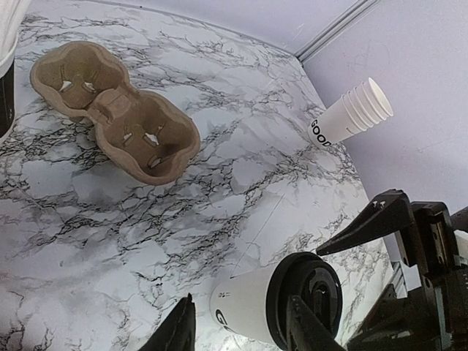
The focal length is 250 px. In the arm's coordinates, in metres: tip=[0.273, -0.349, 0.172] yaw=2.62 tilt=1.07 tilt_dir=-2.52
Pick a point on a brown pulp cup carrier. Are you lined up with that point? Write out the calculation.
Brown pulp cup carrier: pixel (145, 134)
Where the gripper would land if it went straight down: (142, 300)
Error right in the picture ≈ -0.023 m
Error up in the picture ≈ 0.187 m
Picture right, in the arm's axes = (cos(yaw), sin(yaw)) = (cos(2.62), sin(2.62)) = (-0.867, 0.498)
Picture up, in the arm's axes = (-sin(yaw), cos(yaw)) = (-0.498, -0.867)
Move = error right × picture right + error up × picture up = -0.023 × (-0.867, 0.498) + 0.187 × (-0.498, -0.867) = (-0.073, -0.174) m
Goal = tip + move = (0.273, -0.349) + (-0.073, -0.174) = (0.200, -0.523) m
Distance to move = √((-0.073)² + (-0.174)²) = 0.189 m
Lined up (within 0.02 m)? 0.189 ≥ 0.02, so no
